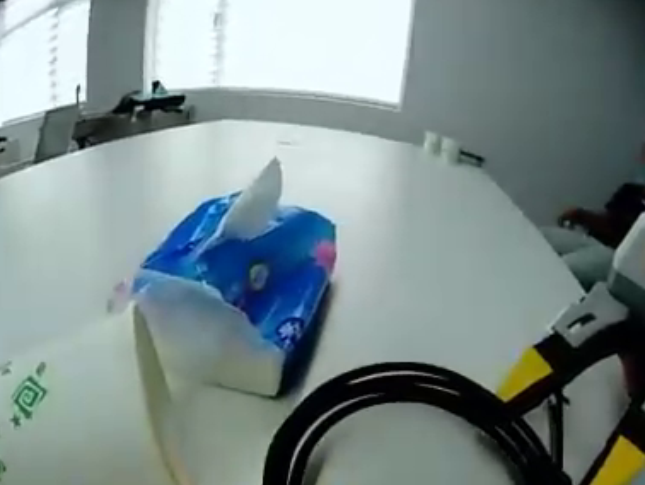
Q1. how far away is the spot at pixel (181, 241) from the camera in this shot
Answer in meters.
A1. About 0.205 m

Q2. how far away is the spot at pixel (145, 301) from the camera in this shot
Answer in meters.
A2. About 0.165 m

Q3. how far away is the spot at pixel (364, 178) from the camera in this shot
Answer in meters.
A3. About 0.651 m

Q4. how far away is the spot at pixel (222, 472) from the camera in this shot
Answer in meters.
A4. About 0.121 m

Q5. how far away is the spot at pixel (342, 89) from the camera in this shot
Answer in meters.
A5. About 1.975 m

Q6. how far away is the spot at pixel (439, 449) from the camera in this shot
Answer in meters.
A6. About 0.145 m

